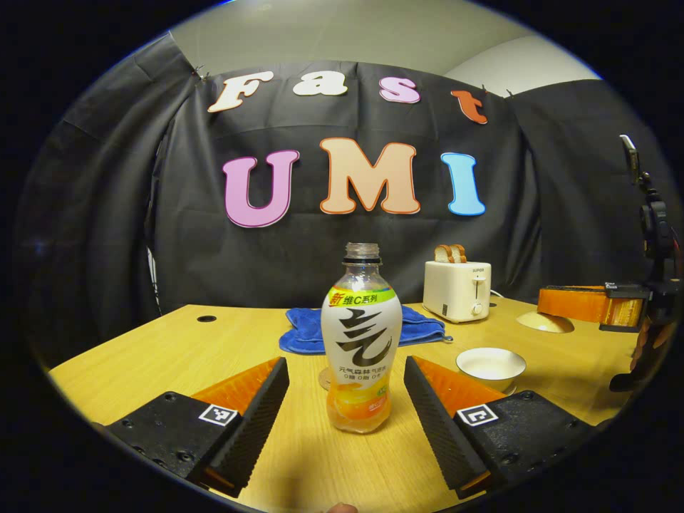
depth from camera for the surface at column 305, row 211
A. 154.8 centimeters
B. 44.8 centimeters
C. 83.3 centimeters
C
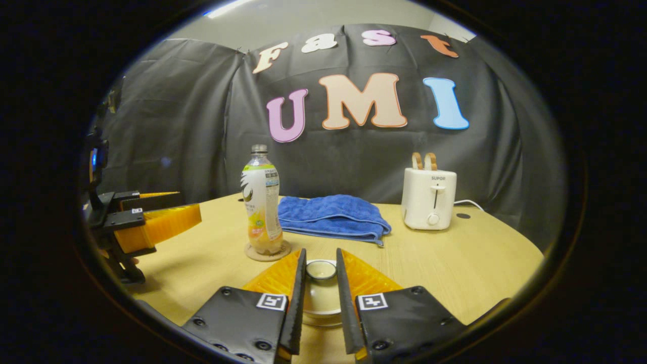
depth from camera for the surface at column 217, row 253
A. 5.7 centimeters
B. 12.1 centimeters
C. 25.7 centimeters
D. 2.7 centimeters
C
